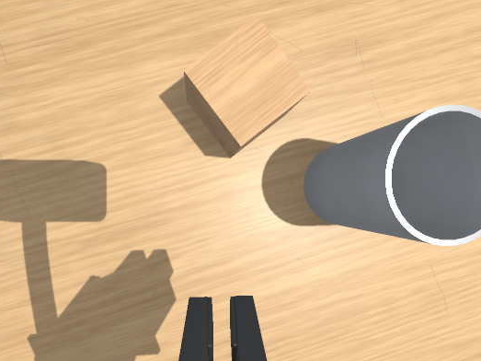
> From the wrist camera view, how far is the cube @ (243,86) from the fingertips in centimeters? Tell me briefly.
Approximately 13.6 centimetres.
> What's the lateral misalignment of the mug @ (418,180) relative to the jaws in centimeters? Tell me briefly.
14.4 centimetres to the right, approximately.
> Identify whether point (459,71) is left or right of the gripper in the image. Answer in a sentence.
I'd say right.
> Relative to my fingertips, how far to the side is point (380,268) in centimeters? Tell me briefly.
Best guess: 14.5 centimetres to the right.
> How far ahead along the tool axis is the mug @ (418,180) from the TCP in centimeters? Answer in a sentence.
That'd be 10.1 centimetres.
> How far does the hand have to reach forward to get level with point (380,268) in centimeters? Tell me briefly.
Point (380,268): 10.1 centimetres.
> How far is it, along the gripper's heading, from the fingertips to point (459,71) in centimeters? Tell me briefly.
Roughly 19.7 centimetres.
